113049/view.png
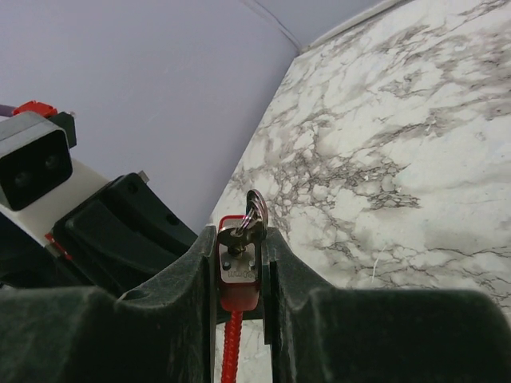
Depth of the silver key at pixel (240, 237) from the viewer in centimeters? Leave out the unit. 12.4
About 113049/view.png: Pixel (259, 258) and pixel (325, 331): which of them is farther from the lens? pixel (259, 258)
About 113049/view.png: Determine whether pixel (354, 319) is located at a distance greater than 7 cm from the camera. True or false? False.
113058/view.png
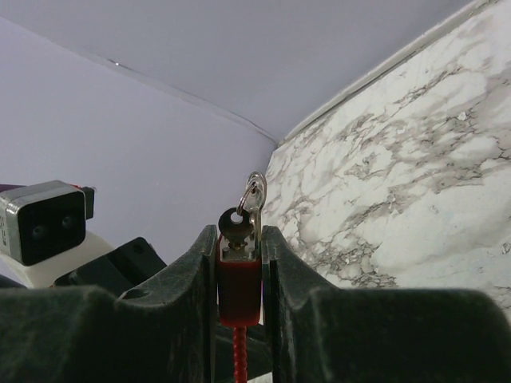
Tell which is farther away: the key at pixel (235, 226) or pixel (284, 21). pixel (284, 21)
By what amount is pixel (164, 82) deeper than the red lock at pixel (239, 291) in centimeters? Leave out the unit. 71.7
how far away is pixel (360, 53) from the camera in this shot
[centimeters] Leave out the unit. 53.8
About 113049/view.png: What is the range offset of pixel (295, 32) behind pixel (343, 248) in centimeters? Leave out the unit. 43.8
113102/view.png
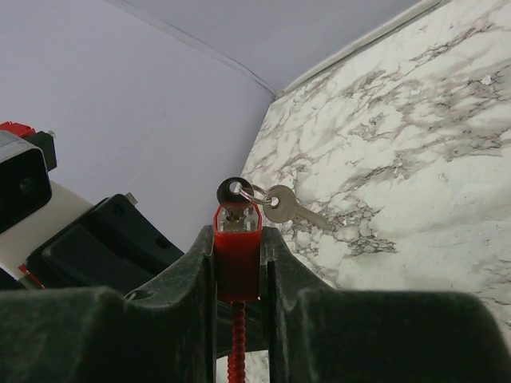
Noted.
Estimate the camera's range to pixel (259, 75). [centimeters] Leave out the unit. 84.2
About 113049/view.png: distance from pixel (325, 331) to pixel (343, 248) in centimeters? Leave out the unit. 35.0
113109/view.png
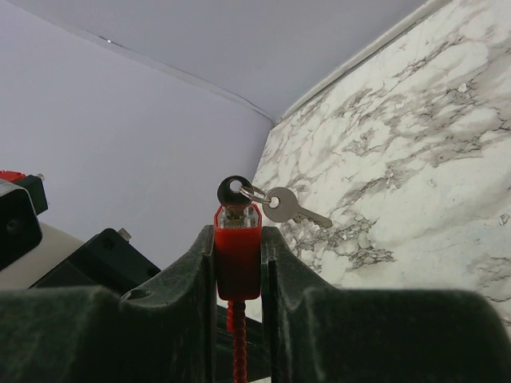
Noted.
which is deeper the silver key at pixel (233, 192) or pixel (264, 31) pixel (264, 31)
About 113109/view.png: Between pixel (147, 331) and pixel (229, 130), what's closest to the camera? pixel (147, 331)
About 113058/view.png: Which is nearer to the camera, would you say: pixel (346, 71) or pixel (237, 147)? pixel (346, 71)
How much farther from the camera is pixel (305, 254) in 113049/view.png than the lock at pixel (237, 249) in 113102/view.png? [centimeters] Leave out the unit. 30.4
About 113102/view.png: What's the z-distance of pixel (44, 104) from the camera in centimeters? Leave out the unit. 67.1
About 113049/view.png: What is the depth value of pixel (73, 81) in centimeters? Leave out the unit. 66.1
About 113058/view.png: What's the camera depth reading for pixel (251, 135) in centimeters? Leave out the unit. 91.3
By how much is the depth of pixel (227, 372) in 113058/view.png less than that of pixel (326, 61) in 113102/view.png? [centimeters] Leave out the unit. 48.9
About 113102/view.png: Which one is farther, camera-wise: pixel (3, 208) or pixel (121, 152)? pixel (121, 152)
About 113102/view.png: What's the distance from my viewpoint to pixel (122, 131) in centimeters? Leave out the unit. 73.3
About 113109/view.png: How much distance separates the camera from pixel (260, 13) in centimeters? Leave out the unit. 55.9
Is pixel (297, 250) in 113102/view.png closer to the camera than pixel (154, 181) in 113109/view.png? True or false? True.
